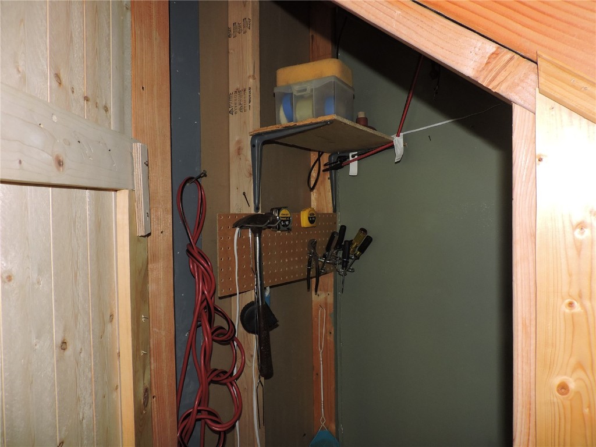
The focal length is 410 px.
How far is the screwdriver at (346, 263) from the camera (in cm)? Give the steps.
Opposite edges: (347, 240), (342, 292)
Real size parallel to the image plane ≈ 16.0 cm
Apparent size = √((347 − 342)² + (292 − 240)²) = 52 px
Depth = focal length × real size ÷ apparent size = 410 × 16.0 ÷ 52 = 126.2 cm
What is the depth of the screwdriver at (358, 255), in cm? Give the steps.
Opposite edges: (370, 236), (347, 271)
Real size parallel to the image plane ≈ 13.1 cm
Apparent size = √((370 − 347)² + (271 − 236)²) = 42 px
Depth = focal length × real size ÷ apparent size = 410 × 13.1 ÷ 42 = 127.9 cm
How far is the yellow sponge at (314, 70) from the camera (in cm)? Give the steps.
Opposite edges: (276, 72), (351, 72)
Real size parallel to the image plane ≈ 20.7 cm
Apparent size = 351 − 276 = 75 px
Depth = focal length × real size ÷ apparent size = 410 × 20.7 ÷ 75 = 113.2 cm
